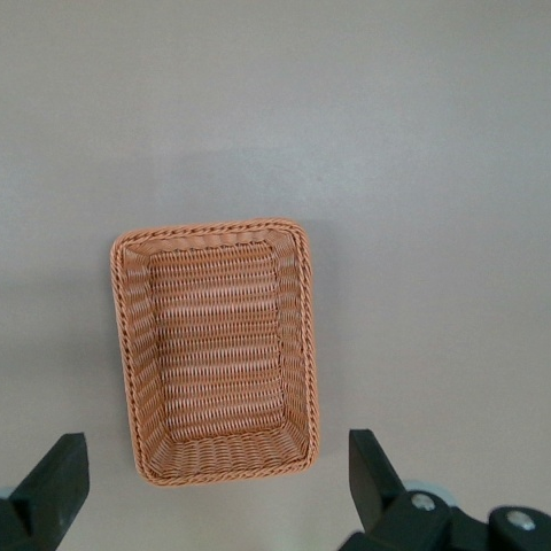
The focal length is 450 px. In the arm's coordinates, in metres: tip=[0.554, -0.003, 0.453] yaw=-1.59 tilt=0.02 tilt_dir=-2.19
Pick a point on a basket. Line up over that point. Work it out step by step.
Basket: pixel (124, 343)
Going straight down, the gripper lands at: (230, 280)
Error right in the image ≈ -0.132 m
Error up in the image ≈ -0.069 m
Image right, in the arm's axes = (cos(yaw), sin(yaw)) = (cos(-1.59), sin(-1.59)) = (-0.019, -1.000)
Image up, in the arm's axes = (-sin(yaw), cos(yaw)) = (1.000, -0.019)
Move = error right · image right + error up · image up = -0.132 · (-0.019, -1.000) + (-0.069) · (1.000, -0.019) = (-0.066, 0.133) m
Target = tip + move = (0.554, -0.003) + (-0.066, 0.133) = (0.488, 0.130) m
Length of the move = √((-0.066)² + 0.133²) = 0.148 m
Lined up before the move (within 0.02 m)? 0.148 ≥ 0.02, so no
